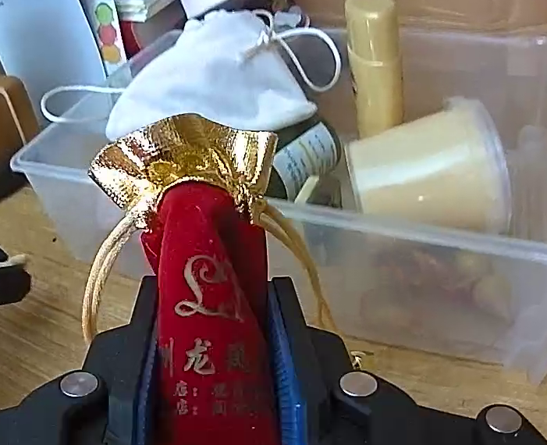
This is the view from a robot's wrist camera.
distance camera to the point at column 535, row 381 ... 17 cm
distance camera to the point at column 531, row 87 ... 24 cm
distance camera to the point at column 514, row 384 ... 17 cm
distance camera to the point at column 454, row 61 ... 25 cm
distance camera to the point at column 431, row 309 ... 17 cm
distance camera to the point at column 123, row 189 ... 11 cm
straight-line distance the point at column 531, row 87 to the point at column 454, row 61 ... 5 cm
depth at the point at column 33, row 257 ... 27 cm
